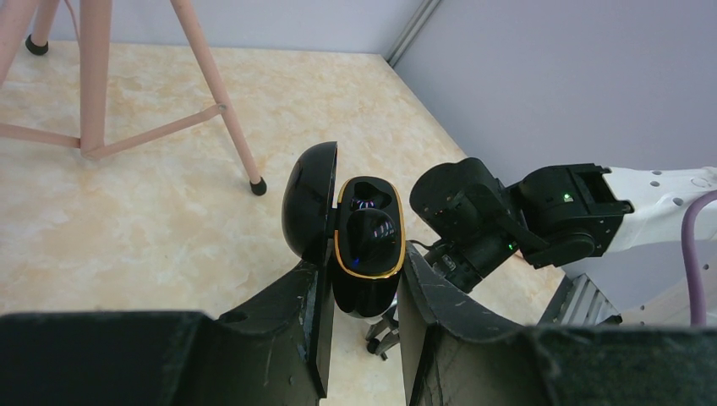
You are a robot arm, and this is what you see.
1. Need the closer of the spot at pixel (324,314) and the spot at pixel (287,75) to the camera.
the spot at pixel (324,314)
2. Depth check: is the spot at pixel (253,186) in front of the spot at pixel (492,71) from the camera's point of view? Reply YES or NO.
YES
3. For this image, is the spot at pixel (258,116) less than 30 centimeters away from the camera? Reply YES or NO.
NO
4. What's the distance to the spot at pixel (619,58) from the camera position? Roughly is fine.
71 centimeters
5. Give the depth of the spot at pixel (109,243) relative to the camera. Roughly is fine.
36 centimeters
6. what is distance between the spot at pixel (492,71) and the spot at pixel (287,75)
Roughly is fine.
49 centimeters
